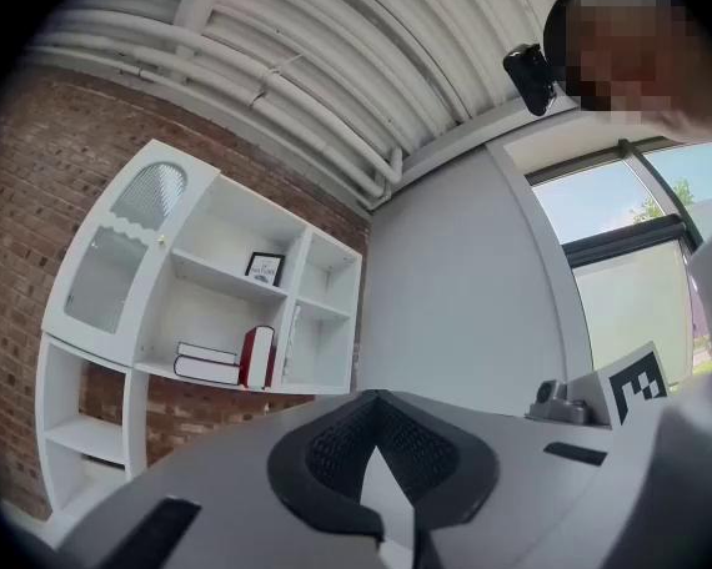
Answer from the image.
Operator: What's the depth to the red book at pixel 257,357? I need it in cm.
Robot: 45.6 centimeters
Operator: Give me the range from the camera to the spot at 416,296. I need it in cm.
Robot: 99.5 centimeters
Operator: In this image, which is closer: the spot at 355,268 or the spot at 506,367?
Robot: The spot at 506,367
